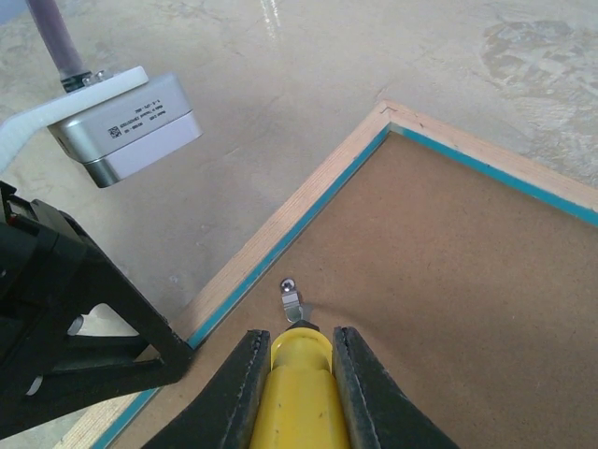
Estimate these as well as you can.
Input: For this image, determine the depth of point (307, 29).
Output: 30.8 centimetres.
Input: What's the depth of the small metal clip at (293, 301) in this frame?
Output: 17.7 centimetres.
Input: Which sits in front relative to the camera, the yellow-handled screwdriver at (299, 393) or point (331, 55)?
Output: The yellow-handled screwdriver at (299, 393).
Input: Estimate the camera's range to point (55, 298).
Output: 10.6 centimetres.
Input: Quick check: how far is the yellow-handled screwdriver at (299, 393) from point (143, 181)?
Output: 21.7 centimetres.
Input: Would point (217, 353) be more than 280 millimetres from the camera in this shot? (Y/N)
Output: N.
